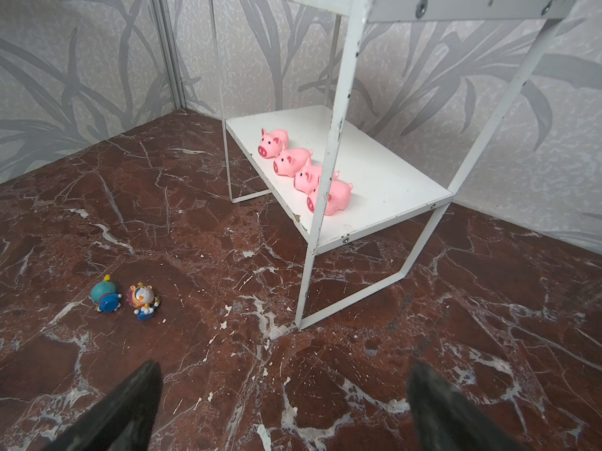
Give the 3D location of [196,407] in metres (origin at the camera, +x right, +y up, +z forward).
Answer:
(-0.119, -0.194, 0.279)

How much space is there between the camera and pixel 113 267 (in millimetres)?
389

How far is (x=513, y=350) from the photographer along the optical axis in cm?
37.5

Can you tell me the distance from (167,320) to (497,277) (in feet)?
1.768

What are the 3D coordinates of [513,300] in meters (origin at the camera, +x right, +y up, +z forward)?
(0.336, -0.112, 0.435)

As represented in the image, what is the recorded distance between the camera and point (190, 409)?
10.88 inches

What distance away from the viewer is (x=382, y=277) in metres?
0.436

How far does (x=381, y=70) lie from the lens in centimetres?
56.7

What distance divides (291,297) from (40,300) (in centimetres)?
36.5

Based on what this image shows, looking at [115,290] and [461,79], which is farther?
[461,79]

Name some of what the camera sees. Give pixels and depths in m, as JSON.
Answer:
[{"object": "brown-hooded figurine", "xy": [142, 301], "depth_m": 0.332}, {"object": "teal-hooded figurine", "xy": [106, 297], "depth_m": 0.330}]

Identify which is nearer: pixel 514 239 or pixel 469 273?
pixel 469 273

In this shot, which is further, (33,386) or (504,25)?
(504,25)

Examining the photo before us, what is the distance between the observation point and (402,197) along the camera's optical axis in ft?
1.021

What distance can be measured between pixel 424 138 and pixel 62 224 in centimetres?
76.2

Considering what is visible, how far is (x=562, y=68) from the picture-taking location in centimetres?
45.6

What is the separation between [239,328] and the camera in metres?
0.347

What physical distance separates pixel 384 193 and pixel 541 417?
0.307 metres
